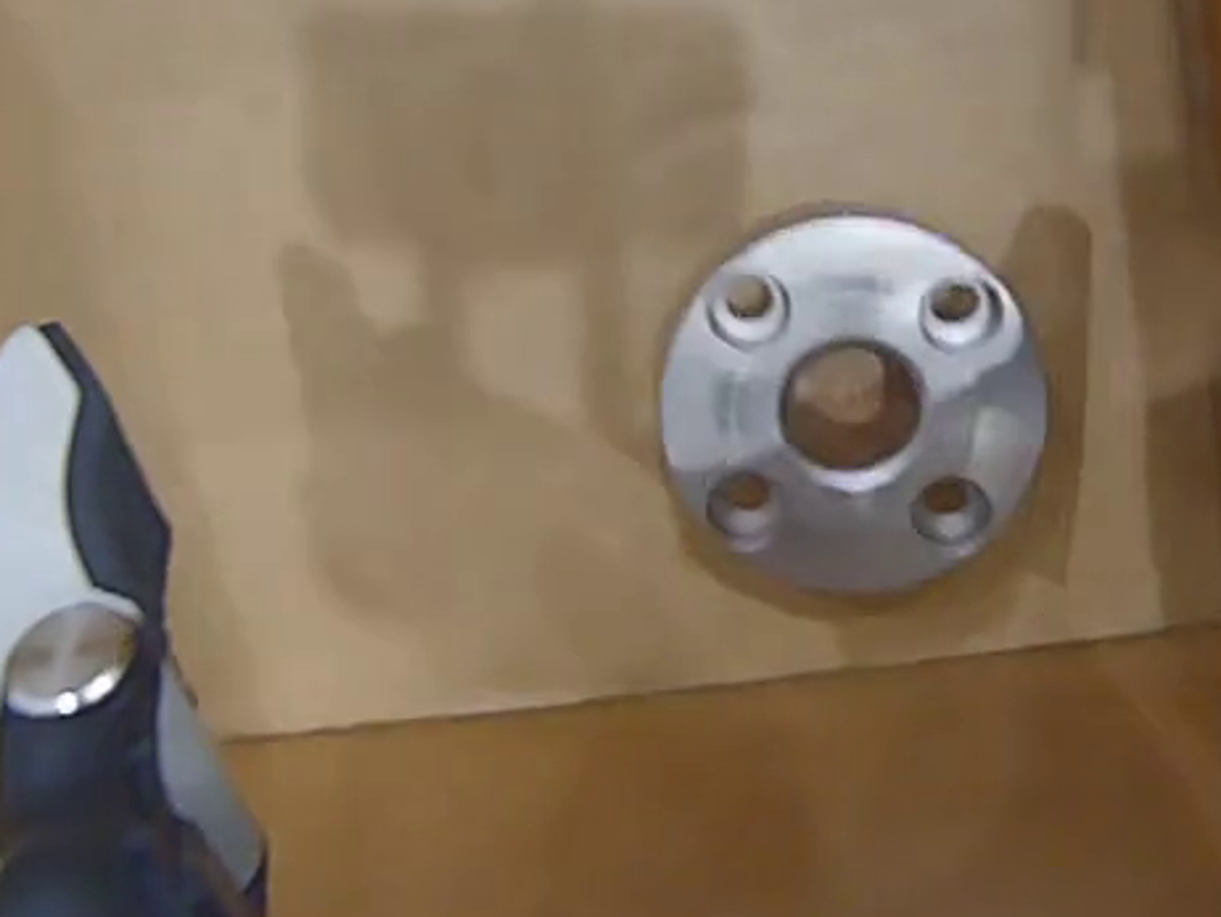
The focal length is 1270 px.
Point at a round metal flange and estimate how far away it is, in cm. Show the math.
Location: (854, 389)
Edges: (662, 405), (1047, 405)
Size in pixels = 1047 − 662 = 385 px
True size ≈ 5.6 cm
Distance from the camera = focal length × true size ÷ size in pixels = 1270 × 5.6 ÷ 385 = 18.5 cm
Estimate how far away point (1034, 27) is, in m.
0.19
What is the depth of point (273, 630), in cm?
22.3
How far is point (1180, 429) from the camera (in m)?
0.20
